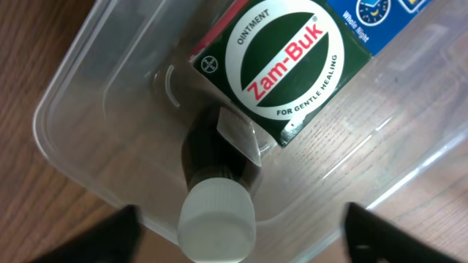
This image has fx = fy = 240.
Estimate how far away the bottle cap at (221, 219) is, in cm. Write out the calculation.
True span ~ 2.8 cm
Opposite edges: (179, 219), (254, 219)
Apparent span = 254 - 179 = 75 px
Depth = focal length * true span / apparent span = 240 * 2.8 / 75 = 9.0 cm
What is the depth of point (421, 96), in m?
0.19
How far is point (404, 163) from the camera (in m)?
0.21
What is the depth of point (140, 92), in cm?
18.3
